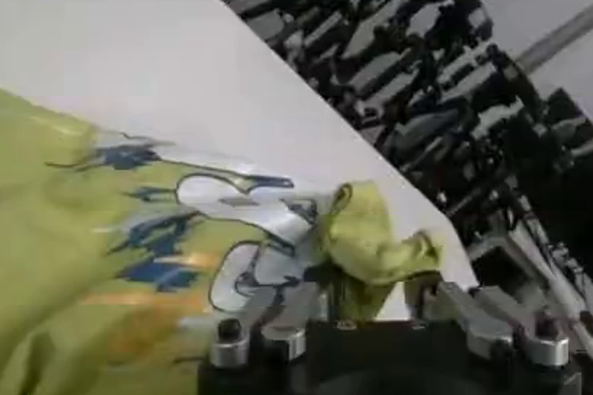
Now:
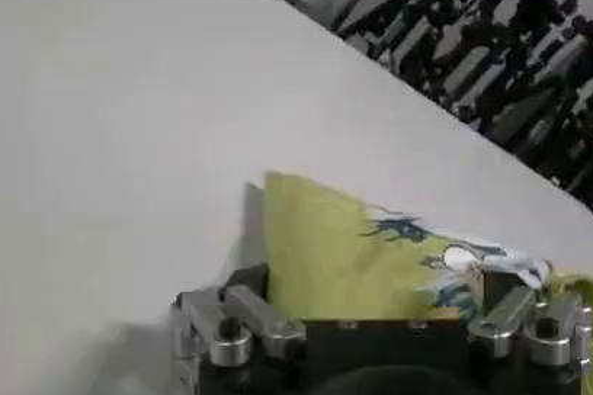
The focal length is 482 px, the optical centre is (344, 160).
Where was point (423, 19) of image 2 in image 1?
[338, 10]
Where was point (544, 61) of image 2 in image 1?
[454, 82]
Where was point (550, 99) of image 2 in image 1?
[453, 119]
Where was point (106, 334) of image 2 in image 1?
out of view
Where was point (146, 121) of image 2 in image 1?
out of view
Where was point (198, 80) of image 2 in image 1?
out of view
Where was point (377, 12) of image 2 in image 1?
out of view
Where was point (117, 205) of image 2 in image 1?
out of view
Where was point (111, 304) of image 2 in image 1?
out of view
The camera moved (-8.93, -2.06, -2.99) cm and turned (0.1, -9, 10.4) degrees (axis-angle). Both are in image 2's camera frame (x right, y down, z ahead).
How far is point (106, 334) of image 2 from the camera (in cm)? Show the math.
In image 1: out of view, so can't triangulate
Estimated depth ≈ 15.4 cm
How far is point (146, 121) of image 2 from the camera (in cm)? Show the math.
In image 1: out of view, so can't triangulate
Estimated depth ≈ 24.4 cm
